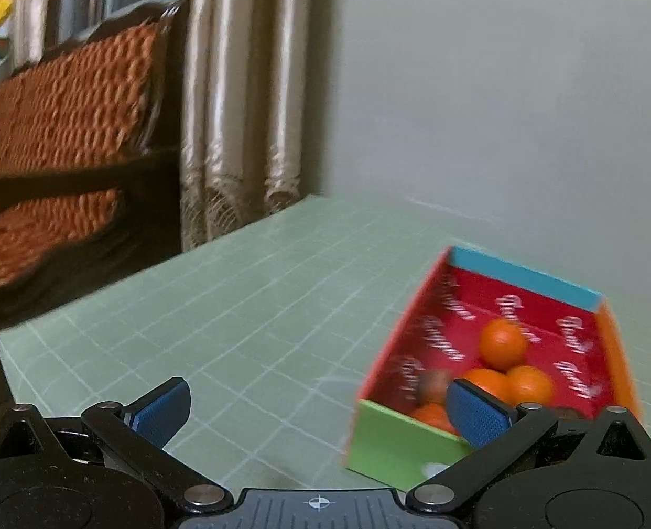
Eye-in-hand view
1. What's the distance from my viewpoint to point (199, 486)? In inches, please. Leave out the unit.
2.4
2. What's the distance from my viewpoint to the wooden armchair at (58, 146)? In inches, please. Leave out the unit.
33.4
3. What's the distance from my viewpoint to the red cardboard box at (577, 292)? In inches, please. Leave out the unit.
12.2
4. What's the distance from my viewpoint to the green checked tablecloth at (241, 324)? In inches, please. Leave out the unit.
12.4
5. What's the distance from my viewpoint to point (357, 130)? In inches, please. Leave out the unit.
25.5
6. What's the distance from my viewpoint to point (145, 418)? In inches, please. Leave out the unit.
3.7
